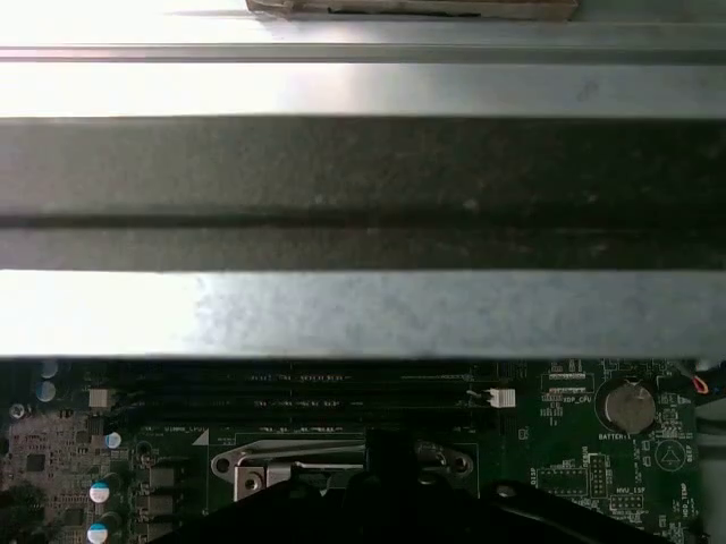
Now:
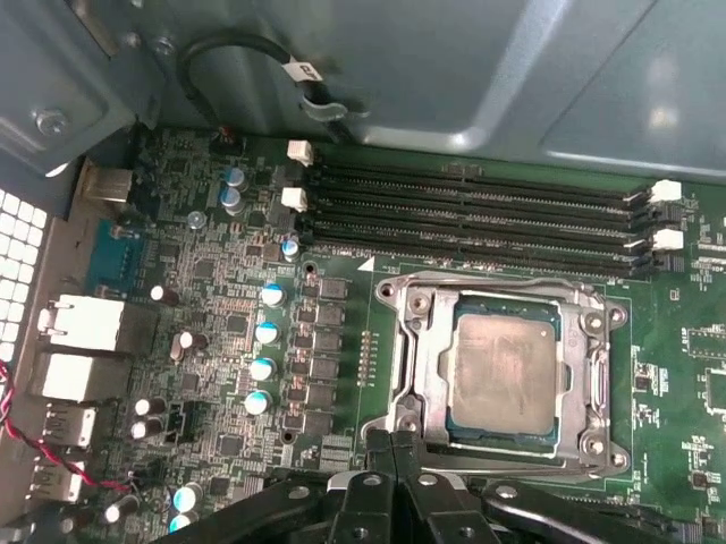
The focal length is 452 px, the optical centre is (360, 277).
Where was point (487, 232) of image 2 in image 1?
[322, 393]
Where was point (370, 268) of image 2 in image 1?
[205, 441]
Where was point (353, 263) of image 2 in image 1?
[187, 439]
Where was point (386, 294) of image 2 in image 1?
[221, 470]
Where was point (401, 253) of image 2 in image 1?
[235, 423]
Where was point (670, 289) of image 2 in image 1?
[519, 428]
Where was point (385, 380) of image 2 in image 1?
out of view
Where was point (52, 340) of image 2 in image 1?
out of view
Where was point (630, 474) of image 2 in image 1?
out of view
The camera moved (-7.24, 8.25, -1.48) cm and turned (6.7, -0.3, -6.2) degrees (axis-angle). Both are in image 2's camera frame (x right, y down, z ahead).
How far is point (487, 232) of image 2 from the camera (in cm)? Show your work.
Match in image 1: (322, 393)
Lens distortion: small
With the camera's turn undone = (322, 393) rotated by (-6.7, 0.3, 6.2) degrees = (307, 446)
Parallax in y = 446 - 232 = 214 px
Pixels from centre = 446 - 277 = 169 px
Depth = (focal length * move down - pixels from centre * move ahead) / parallax = (452 * 8.25 - 169 * (-1.48)) / 214 = (3729 - (-250.12)) / 214 = 3979.12 / 214 = 18.6 cm
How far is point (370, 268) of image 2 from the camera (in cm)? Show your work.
Match in image 1: (205, 441)
Lens distortion: small
With the camera's turn undone = (205, 441) rotated by (-6.7, 0.3, 6.2) degrees = (180, 484)
Parallax in y = 484 - 268 = 216 px
Pixels from centre = 484 - 277 = 207 px
Depth = (focal length * move down - pixels from centre * move ahead) / parallax = (452 * 8.25 - 207 * (-1.48)) / 216 = (3729 - (-306.36)) / 216 = 4035.36 / 216 = 18.7 cm
